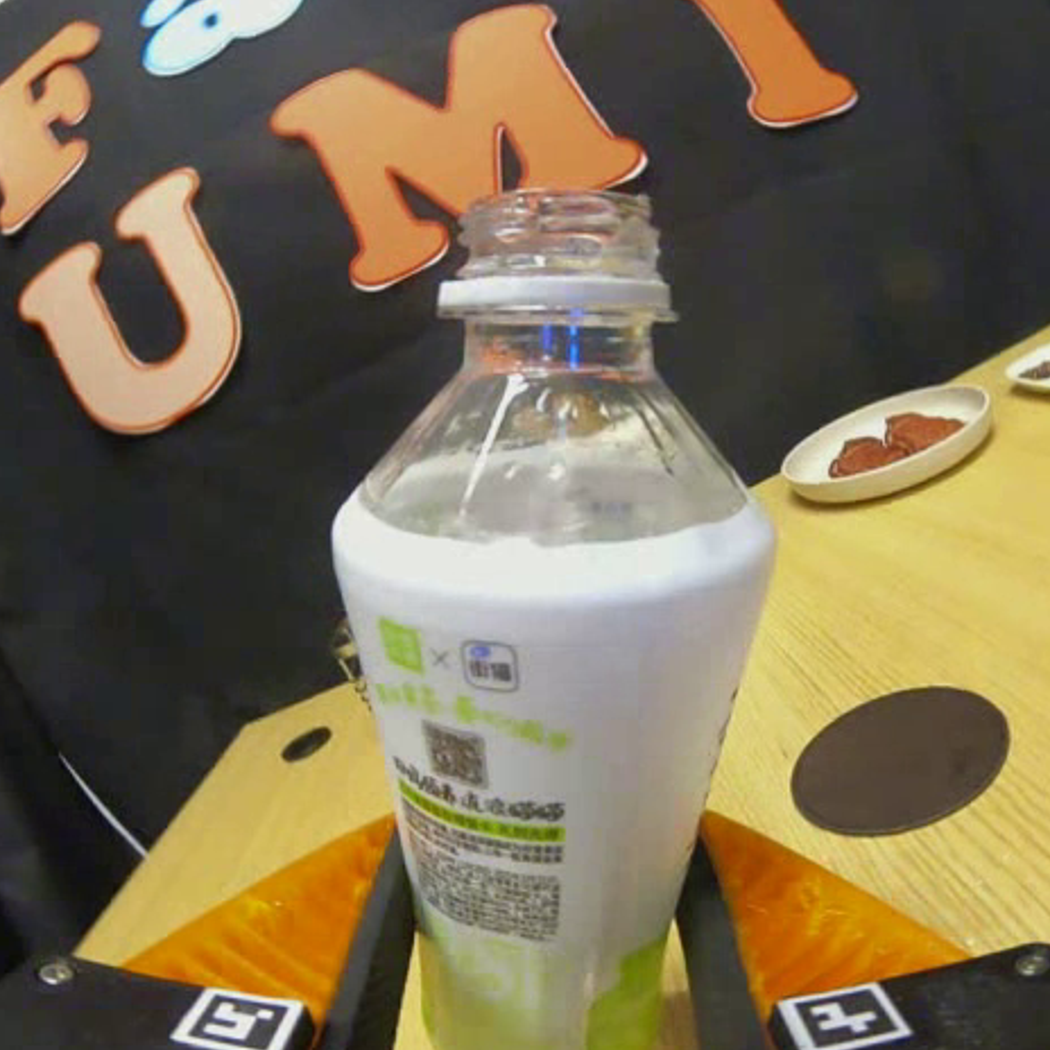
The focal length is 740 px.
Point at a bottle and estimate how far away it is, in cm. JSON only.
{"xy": [555, 526], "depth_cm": 8.2}
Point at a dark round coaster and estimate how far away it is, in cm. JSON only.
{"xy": [906, 752], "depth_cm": 27.1}
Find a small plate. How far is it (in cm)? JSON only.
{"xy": [956, 401], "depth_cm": 60.0}
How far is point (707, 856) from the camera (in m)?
0.122
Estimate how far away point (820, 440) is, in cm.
65.9
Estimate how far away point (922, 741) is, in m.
0.272
